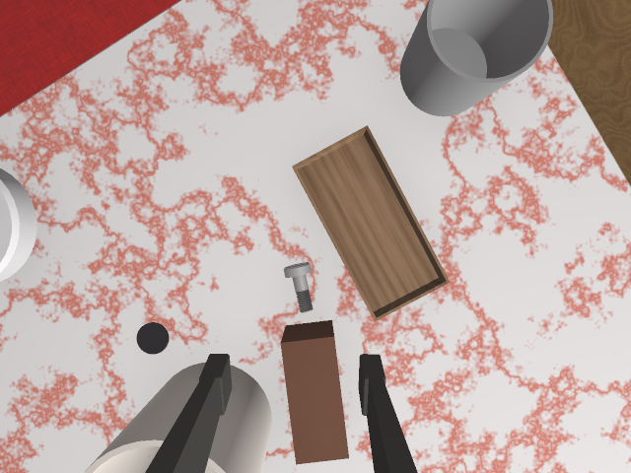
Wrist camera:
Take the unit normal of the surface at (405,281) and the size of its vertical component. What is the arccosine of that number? Around 0 deg.
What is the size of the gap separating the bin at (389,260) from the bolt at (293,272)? Around 0.02 m.
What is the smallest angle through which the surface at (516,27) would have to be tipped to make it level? Around 89 deg.
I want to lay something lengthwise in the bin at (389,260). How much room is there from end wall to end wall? Around 0.12 m.
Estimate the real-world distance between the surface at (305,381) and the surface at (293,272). Around 0.07 m.
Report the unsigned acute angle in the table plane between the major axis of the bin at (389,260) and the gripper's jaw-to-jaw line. Around 62 deg.
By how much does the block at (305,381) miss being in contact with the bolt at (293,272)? Around 0.01 m.
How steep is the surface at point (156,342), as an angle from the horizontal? Around 0 deg.
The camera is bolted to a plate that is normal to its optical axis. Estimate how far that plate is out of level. Around 3 deg.
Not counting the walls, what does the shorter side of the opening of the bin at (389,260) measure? Around 0.05 m.
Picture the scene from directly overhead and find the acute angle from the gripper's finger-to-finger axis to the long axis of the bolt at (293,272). Around 78 deg.
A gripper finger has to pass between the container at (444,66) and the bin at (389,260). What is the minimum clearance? Around 0.04 m.
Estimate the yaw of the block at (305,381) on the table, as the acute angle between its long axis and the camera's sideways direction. Around 83 deg.
